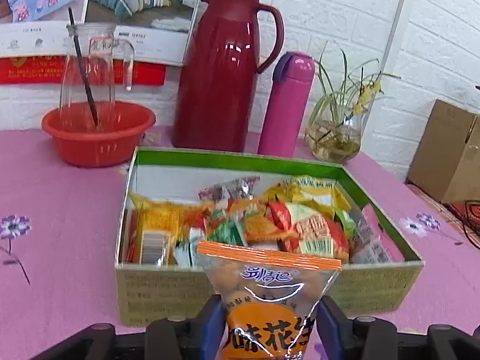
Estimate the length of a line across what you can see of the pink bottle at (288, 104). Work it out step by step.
Physical size ≈ 6.2 cm
Edges: (268, 100), (305, 108)
Size in the image = √((305 - 268)² + (108 - 100)²) = 38 px
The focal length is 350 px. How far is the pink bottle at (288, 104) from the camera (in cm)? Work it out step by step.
Depth = focal length × physical size / size in the image = 350 × 6.2 / 38 = 57.1 cm
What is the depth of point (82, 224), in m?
0.35
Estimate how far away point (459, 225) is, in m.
0.74
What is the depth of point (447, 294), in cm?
38.9
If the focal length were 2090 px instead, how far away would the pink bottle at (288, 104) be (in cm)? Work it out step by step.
Depth = focal length × physical size / size in the image = 2090 × 6.2 / 38 = 341.0 cm
